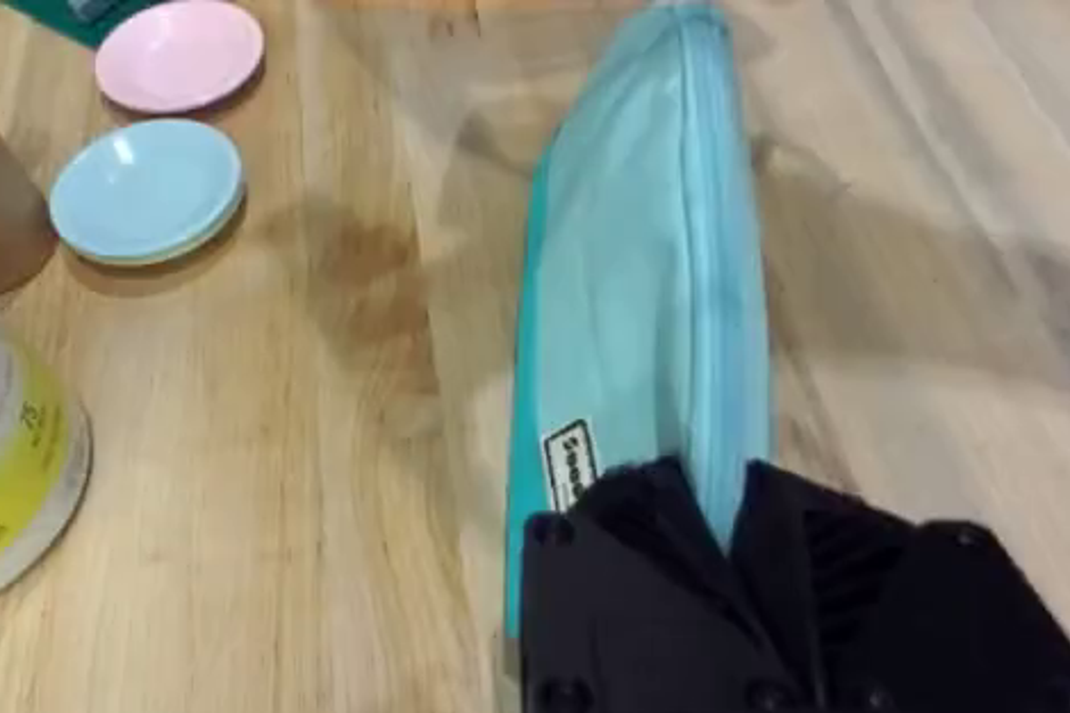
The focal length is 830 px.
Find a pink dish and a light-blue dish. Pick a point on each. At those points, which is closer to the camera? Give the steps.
Pink dish: pixel (178, 58), depth ≈ 39.9 cm
Light-blue dish: pixel (146, 190), depth ≈ 35.0 cm
Comparison: 35.0 < 39.9
Answer: light-blue dish
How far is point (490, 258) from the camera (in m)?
0.338
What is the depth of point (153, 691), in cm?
25.8
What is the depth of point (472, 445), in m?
0.296
